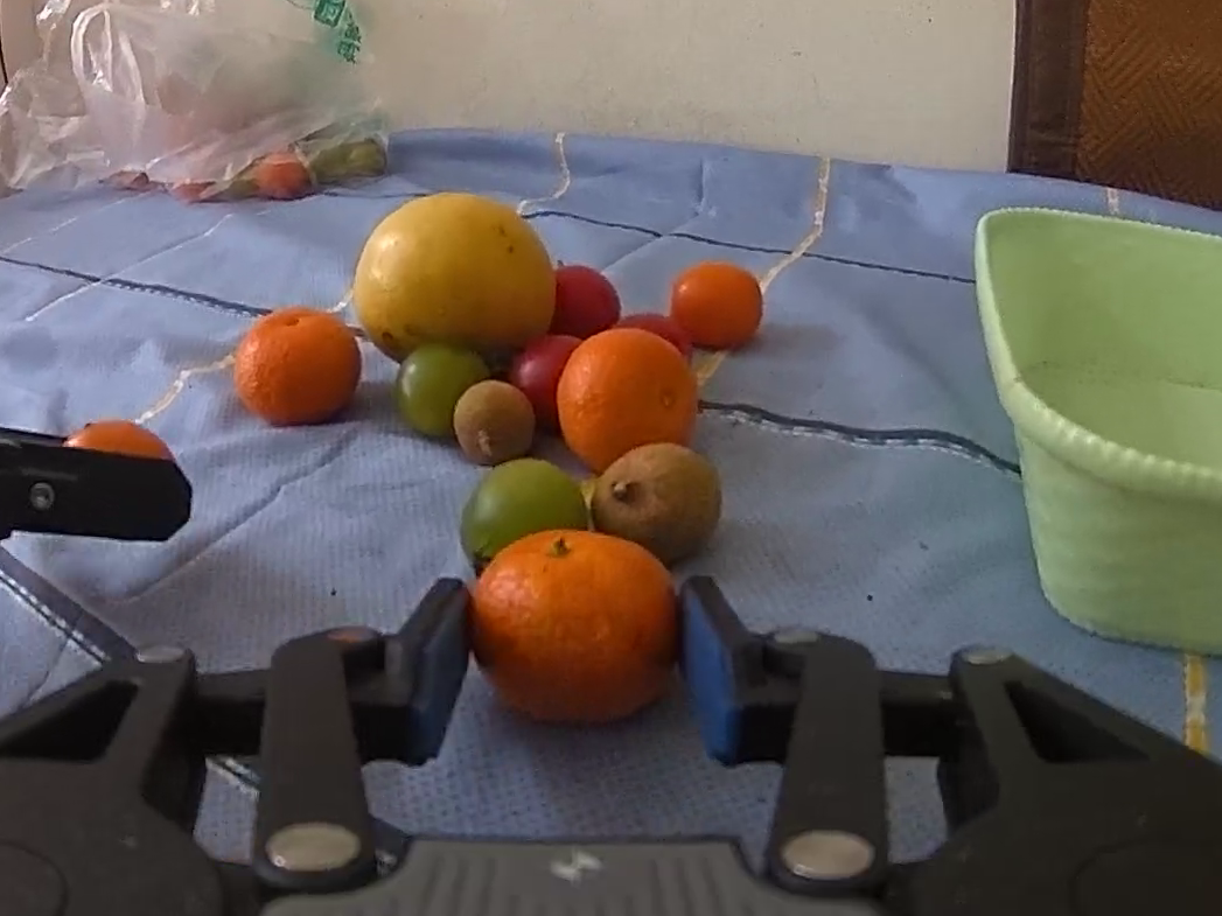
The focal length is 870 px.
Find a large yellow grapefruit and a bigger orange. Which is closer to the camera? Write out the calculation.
Large yellow grapefruit: at (448, 267), depth ≈ 25.5 cm
Bigger orange: at (572, 610), depth ≈ 13.0 cm
Comparison: 13.0 < 25.5
Closer to the camera: bigger orange
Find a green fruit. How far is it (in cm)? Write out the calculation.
Location: (428, 384)
Edge pixels: (412, 426), (457, 348)
Size in the image = sqrt((457 - 412)^2 + (426 - 348)^2) = 90 px
Real size ≈ 2.6 cm
Distance from the camera = focal length * real size / size in the image = 870 * 2.6 / 90 = 25.1 cm
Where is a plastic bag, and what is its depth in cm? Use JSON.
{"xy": [202, 62], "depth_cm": 47.8}
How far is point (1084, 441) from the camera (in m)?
0.13
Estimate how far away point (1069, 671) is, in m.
0.16
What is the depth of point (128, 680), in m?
0.08
